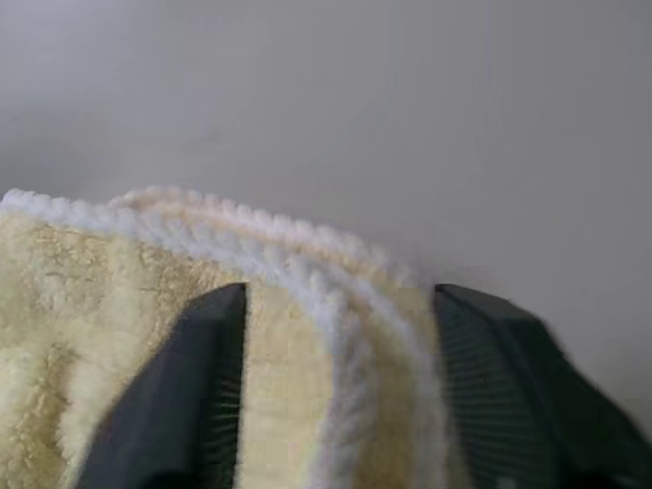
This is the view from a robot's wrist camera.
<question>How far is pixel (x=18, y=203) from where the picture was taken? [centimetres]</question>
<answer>That's 15.5 centimetres.</answer>
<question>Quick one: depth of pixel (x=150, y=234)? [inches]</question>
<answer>That's 5.8 inches.</answer>
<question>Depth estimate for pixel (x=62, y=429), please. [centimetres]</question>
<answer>Somewhere near 14.3 centimetres.</answer>
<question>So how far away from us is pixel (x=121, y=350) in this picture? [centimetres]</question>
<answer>Roughly 14.4 centimetres.</answer>
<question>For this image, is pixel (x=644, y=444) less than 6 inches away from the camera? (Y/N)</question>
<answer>Y</answer>
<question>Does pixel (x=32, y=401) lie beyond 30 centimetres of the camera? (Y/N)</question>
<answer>N</answer>
